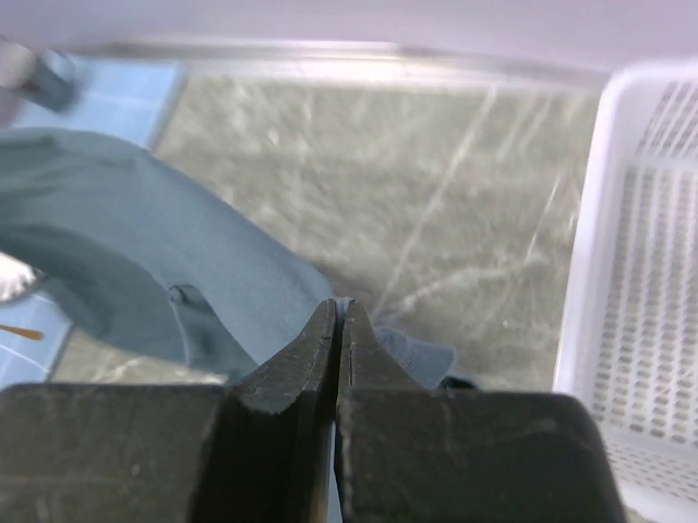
The camera depth at point <96, 16> is 65.8 cm.
Of point <606, 92> and point <55, 87>, the one in front from the camera's view is point <606, 92>.
Along the camera's viewing axis, point <397, 307> is 47.0 cm out.
The vector from point <109, 36> to point <608, 314> has a length of 83.2 cm.
The range from the camera to point <207, 84> is 63.9 cm.
In camera coordinates, point <608, 314> has a depth of 40.7 cm.
